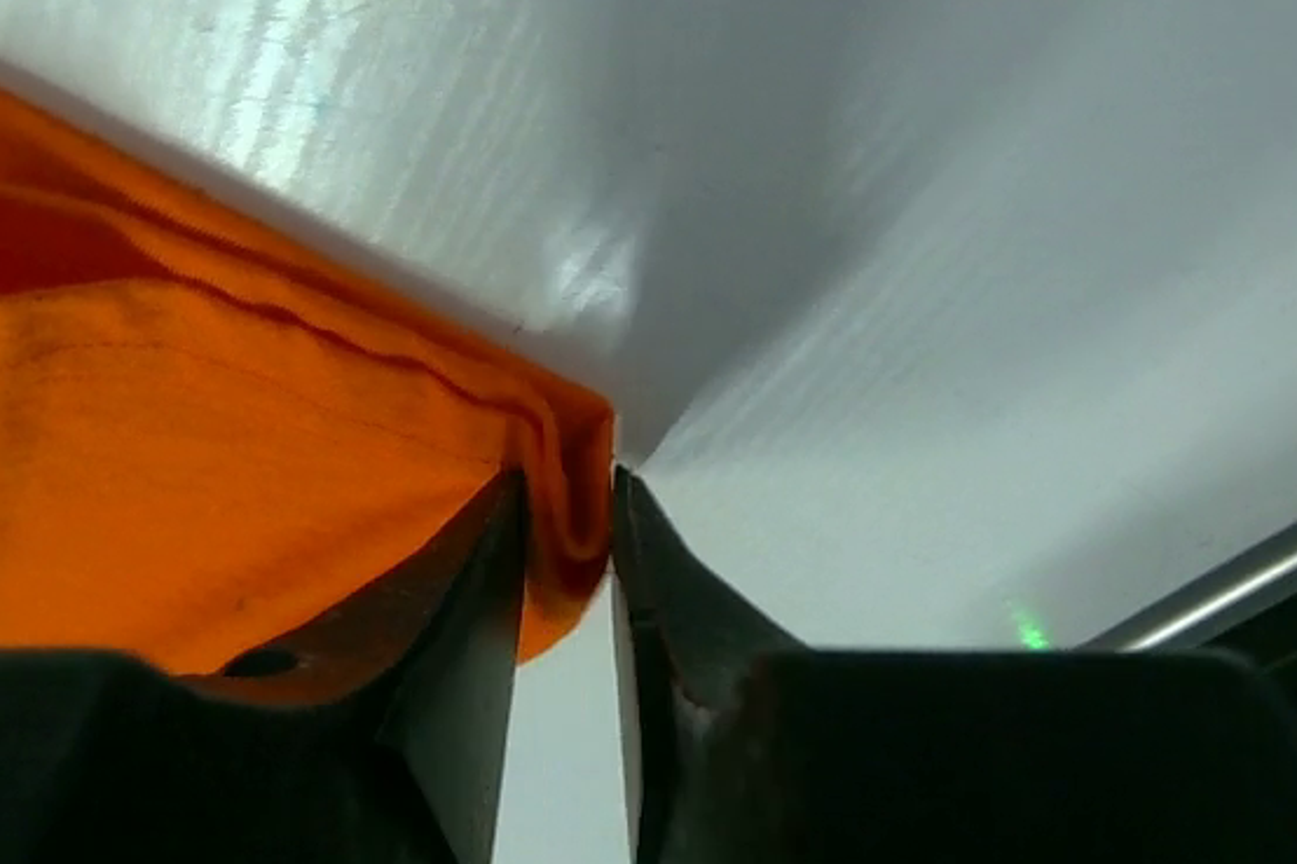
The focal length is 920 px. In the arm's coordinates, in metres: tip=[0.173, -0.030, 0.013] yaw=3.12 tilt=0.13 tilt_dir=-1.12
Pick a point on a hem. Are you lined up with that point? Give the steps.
Hem: pixel (577, 492)
Where the gripper would land: (566, 495)
Gap right in the picture ≈ 0.002 m
Gap up in the picture ≈ 0.000 m
Picture right, in the arm's axes = (cos(yaw), sin(yaw)) = (cos(3.12), sin(3.12)) = (-1.000, 0.022)
Picture up, in the arm's axes = (-sin(yaw), cos(yaw)) = (-0.022, -1.000)
Move = gap right × picture right + gap up × picture up = 0.002 × (-1.000, 0.022) + 0.000 × (-0.022, -1.000) = (-0.002, 0.000) m
Target = tip + move = (0.173, -0.030) + (-0.002, 0.000) = (0.171, -0.030) m
Distance to move = √((-0.002)² + 0.000²) = 0.002 m
Lined up (within 0.02 m)? 0.002 < 0.02, so yes
